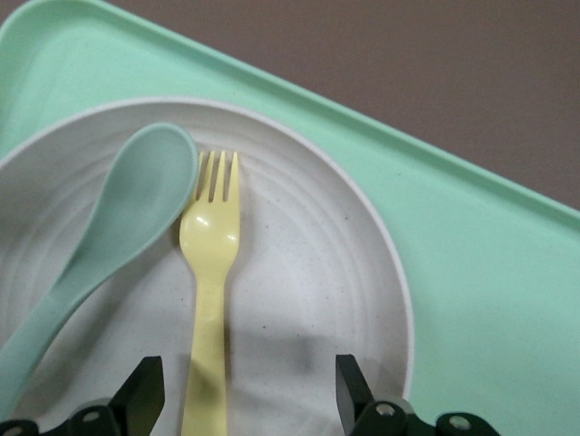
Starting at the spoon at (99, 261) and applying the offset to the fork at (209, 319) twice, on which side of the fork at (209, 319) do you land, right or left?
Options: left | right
right
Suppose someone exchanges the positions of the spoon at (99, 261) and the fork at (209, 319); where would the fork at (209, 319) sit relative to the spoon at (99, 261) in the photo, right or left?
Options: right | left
left
